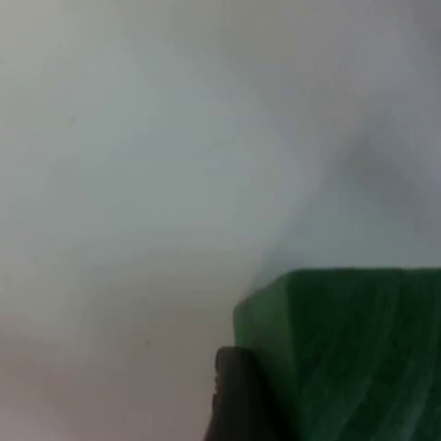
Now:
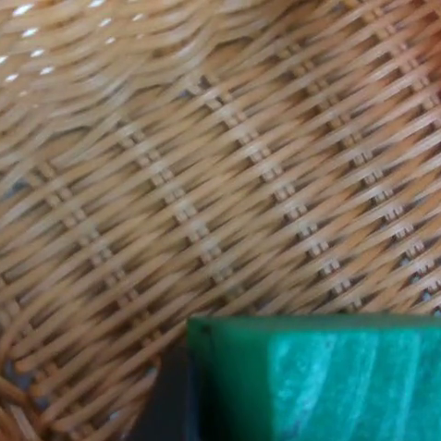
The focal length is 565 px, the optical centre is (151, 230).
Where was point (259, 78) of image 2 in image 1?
out of view
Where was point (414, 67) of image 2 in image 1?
out of view
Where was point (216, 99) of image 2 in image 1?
out of view
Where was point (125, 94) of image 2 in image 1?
out of view
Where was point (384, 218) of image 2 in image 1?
out of view
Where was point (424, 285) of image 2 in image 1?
out of view
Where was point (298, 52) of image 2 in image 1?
out of view
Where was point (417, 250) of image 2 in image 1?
out of view
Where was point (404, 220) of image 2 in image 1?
out of view
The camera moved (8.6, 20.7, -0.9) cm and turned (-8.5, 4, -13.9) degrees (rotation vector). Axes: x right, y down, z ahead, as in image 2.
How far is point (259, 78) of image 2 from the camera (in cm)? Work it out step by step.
In image 1: out of view, so can't triangulate
Estimated depth ~ 14.2 cm
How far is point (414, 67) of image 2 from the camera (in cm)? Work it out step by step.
In image 1: out of view, so can't triangulate
Estimated depth ~ 15.0 cm
